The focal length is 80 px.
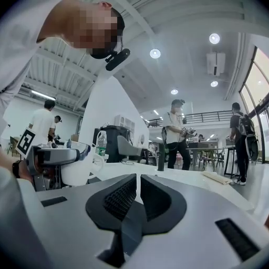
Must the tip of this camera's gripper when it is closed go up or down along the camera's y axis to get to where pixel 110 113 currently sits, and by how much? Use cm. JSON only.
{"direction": "up", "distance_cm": 79.3}

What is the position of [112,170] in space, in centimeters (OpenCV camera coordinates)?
(-12.0, 19.8, 40.4)

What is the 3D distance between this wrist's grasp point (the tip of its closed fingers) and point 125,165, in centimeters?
50.3

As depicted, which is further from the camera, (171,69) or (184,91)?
(184,91)

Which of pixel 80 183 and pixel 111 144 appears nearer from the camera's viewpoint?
pixel 80 183

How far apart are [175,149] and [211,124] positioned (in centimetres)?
500.9

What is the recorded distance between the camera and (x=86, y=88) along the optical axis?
2.255 m

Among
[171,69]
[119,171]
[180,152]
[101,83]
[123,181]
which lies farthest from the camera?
[171,69]

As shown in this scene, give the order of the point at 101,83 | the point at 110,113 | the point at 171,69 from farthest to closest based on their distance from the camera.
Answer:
the point at 171,69
the point at 110,113
the point at 101,83

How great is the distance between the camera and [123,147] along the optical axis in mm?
1091

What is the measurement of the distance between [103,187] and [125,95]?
3773 millimetres

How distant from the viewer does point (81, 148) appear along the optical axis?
0.166m

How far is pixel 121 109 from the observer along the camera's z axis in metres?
3.157

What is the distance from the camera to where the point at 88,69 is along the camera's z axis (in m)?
1.633

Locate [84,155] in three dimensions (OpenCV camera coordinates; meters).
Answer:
(-0.118, 0.048, 0.168)

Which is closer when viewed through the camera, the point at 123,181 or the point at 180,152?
the point at 123,181

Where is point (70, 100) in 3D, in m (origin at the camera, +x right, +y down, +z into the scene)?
(-2.774, -1.481, 2.796)

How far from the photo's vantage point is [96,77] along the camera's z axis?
1876mm

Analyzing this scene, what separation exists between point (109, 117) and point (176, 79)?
15.789 ft

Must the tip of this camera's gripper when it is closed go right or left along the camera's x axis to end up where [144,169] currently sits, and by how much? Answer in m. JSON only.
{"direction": "right", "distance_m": 0.065}

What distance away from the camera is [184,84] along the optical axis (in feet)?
14.046

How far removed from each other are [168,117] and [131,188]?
1494mm

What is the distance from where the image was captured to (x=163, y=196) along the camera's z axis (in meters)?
0.059

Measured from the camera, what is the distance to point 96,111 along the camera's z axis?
1626mm

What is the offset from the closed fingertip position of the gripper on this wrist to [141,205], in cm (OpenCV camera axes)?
(1.7, 12.4, 5.2)

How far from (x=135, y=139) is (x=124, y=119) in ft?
3.887

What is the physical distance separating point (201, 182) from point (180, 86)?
20.295 ft
